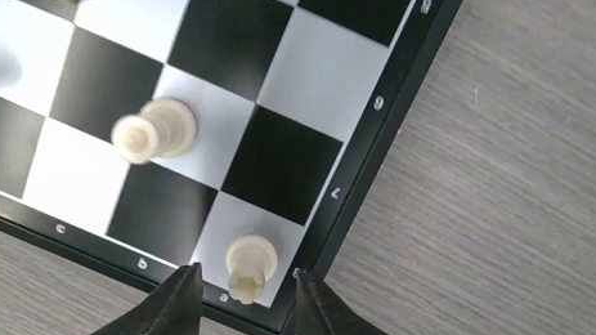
If someone blew on the white pawn at [164, 128] from the side facing away from the middle of the photo, which way would it drift in the image, left or right? Answer: Right
If each object's y is its pixel distance from the top edge of the image, which is farther from zero, the small cream-white plastic pawn at [251, 259] or the square at [232, 27]? Answer: The small cream-white plastic pawn
